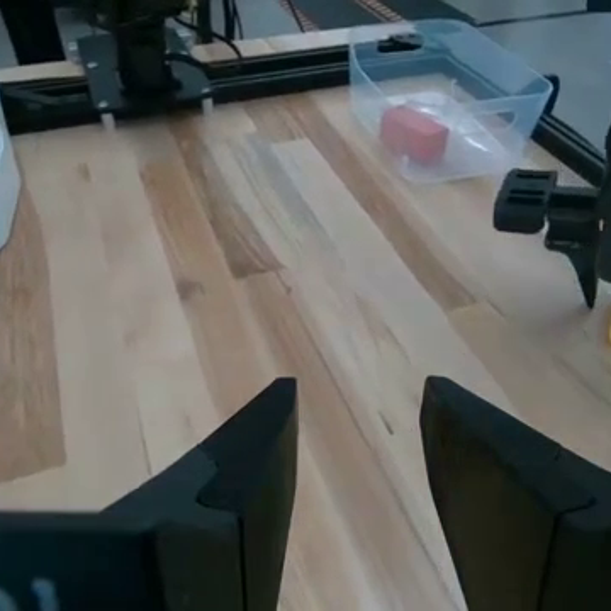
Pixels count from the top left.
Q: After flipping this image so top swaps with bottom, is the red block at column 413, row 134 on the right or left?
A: right
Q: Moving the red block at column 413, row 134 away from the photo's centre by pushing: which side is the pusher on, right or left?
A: left
